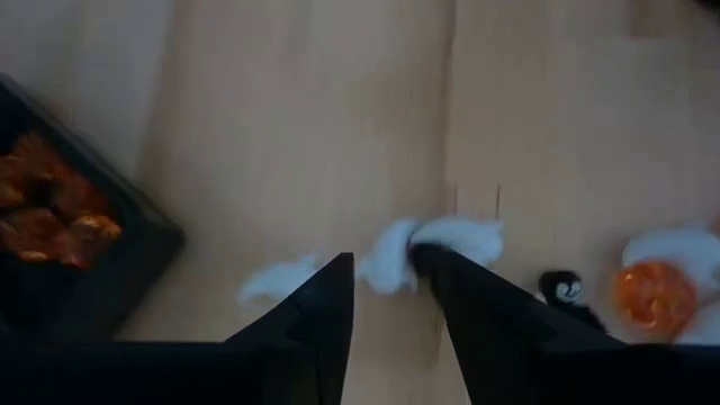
- How far ahead of the fingertips is the white trinket at 393,258, measured along the gripper's pointing direction (cm)?
- Approx. 2.6 cm
- Is the orange trinket at 650,295 left or right of the robot hand?
- Right
- Tell me whether the orange trinket at 650,295 is above or below the gripper axis in the wrist view, and how far. I need it in cm.
- Down: 1.8 cm
- How far should the end effector advance along its axis to be level with the orange trinket at 650,295 (cm)?
- Approx. 1.1 cm
